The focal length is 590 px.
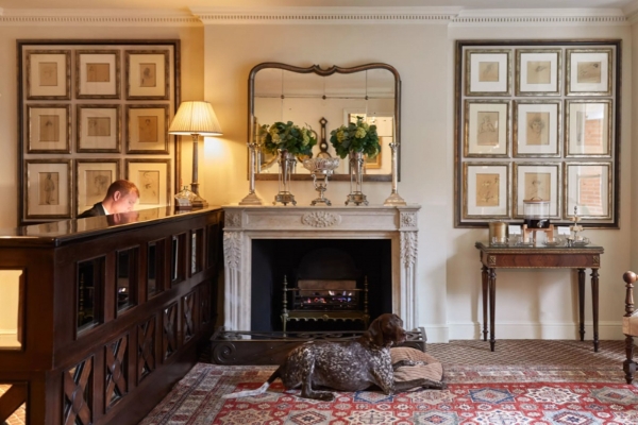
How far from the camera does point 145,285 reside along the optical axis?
10.1ft

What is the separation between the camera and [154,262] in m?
3.35

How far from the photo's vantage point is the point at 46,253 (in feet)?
6.91

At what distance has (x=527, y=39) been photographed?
15.9 feet

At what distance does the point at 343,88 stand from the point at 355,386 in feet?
7.87

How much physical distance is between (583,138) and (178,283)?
11.3 feet

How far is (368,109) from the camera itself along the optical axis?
4770mm

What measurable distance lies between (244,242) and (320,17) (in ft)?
6.29

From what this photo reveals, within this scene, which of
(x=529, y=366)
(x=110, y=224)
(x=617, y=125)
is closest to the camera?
(x=110, y=224)

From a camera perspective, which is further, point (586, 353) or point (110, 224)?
point (586, 353)

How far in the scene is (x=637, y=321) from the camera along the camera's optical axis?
3594 mm

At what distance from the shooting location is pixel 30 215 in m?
4.94

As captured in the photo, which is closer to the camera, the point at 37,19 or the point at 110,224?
the point at 110,224

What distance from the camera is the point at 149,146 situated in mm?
4961

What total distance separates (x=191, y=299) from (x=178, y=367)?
0.51 m

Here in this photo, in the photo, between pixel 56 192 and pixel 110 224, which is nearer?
pixel 110 224

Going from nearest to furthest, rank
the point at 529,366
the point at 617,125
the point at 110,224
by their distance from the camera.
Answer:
the point at 110,224 < the point at 529,366 < the point at 617,125

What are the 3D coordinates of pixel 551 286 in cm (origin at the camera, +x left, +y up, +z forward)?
(-194, -62, 493)

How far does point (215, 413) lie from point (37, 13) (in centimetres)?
365

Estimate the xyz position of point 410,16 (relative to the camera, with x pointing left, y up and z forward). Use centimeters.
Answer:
(-74, 157, 474)

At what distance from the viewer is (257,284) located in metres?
4.65

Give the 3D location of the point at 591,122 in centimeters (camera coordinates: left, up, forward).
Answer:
(-225, 74, 488)

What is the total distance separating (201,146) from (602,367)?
11.4 feet
